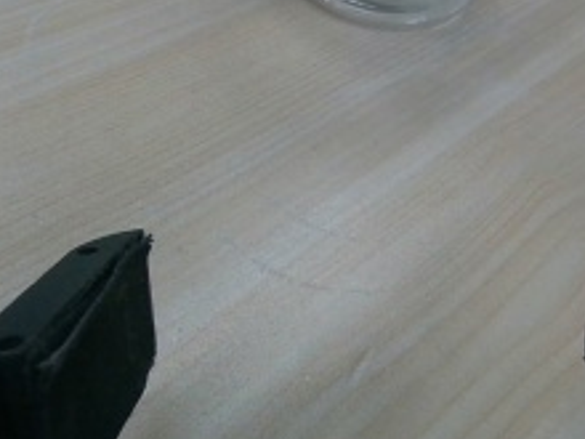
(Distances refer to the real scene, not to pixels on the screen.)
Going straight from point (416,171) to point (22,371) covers 12.6 centimeters.
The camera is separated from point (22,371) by 6.2 centimeters.
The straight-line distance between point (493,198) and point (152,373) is 10.4 centimeters.
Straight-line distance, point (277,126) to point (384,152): 3.2 centimeters.
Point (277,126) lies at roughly 16.8 centimeters from the camera.
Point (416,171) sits 16.6 centimeters from the camera.
